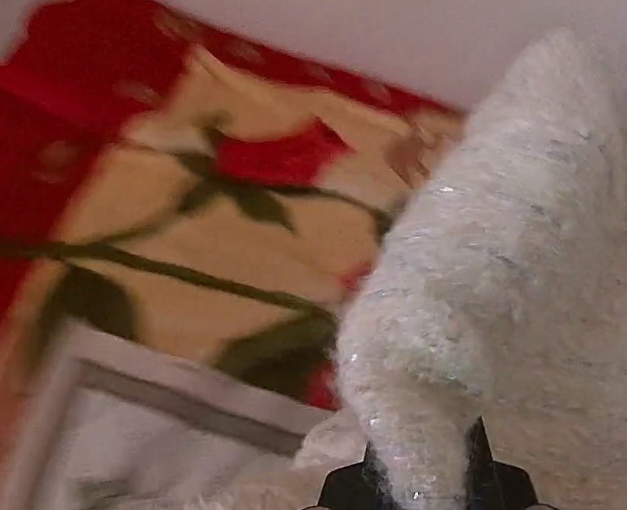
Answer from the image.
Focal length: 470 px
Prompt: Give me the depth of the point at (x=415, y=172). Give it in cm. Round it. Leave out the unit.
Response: 59

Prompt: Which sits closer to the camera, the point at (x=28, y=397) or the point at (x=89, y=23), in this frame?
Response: point at (x=28, y=397)

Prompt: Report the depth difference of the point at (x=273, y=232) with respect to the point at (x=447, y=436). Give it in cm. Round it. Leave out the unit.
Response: 38

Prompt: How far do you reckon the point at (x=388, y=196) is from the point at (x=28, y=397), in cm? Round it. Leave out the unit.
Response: 43

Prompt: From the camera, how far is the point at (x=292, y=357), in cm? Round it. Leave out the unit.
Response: 39

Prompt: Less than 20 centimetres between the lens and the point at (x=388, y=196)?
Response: No.

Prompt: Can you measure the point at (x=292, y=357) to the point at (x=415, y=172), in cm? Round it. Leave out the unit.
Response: 31

